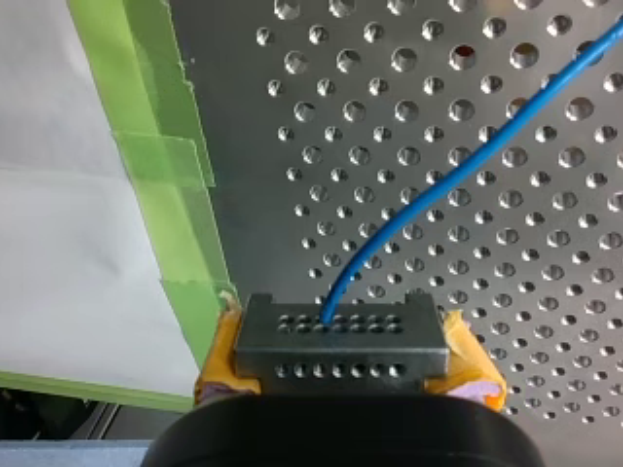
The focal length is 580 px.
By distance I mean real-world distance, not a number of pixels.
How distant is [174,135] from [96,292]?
0.470 ft

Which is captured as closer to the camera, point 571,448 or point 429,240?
point 429,240

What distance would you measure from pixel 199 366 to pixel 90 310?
0.077 metres

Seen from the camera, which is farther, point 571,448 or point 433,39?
point 571,448

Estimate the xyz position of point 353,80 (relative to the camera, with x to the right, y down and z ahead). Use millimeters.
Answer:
(16, -57, 220)

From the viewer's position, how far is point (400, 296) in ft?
0.960

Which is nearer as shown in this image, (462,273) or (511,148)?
(511,148)

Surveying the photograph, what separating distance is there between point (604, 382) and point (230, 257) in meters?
0.203

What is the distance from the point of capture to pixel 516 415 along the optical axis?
33.4 cm

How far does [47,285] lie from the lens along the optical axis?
0.365 metres

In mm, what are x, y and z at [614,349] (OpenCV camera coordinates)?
(148, 57, 282)

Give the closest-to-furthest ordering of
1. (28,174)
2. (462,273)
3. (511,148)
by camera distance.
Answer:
1. (511,148)
2. (462,273)
3. (28,174)

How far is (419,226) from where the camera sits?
0.860 feet

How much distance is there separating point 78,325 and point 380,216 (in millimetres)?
233

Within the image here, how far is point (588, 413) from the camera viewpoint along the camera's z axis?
0.317 m

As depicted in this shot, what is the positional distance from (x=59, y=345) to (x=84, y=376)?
3.6cm

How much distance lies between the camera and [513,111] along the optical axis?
0.215 meters

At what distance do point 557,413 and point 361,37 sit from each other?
0.781 feet

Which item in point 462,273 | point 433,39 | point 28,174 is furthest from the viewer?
point 28,174

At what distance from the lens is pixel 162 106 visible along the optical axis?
0.250 meters

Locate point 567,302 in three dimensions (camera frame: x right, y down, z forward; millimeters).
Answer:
(118, 32, 267)

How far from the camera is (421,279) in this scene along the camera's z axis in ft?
0.918

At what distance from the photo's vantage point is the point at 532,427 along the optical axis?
0.338 metres
